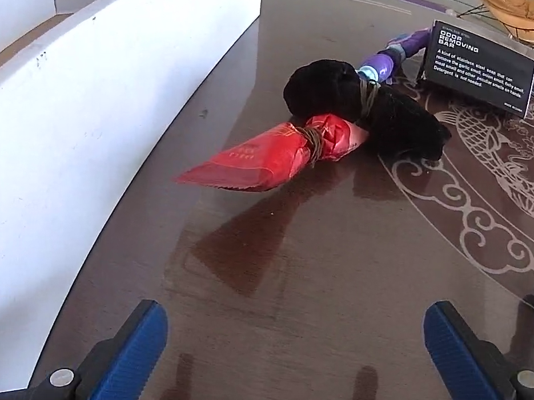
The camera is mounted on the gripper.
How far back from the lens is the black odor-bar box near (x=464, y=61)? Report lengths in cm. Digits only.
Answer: 25.4
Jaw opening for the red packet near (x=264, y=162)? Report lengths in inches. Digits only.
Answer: 1.1
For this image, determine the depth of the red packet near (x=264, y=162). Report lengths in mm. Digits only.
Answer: 159
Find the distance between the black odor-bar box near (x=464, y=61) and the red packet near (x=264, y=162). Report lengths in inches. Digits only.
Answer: 8.4
